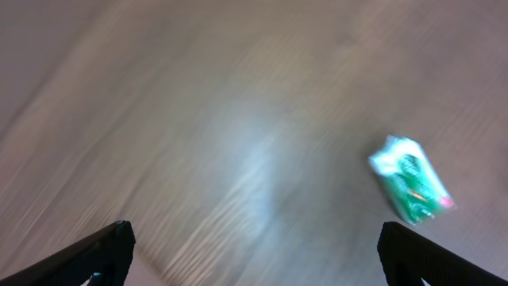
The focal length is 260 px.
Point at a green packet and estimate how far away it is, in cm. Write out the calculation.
Pixel: (421, 198)
Edge pixels: (388, 192), (431, 166)
Apparent size = sqrt((431 - 388)**2 + (192 - 166)**2) = 50 px
Physical size ~ 5.8 cm
Depth = focal length * physical size / apparent size = 260 * 5.8 / 50 = 30.2 cm
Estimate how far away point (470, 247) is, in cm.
30.8
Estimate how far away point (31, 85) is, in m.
0.428
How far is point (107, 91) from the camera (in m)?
0.418
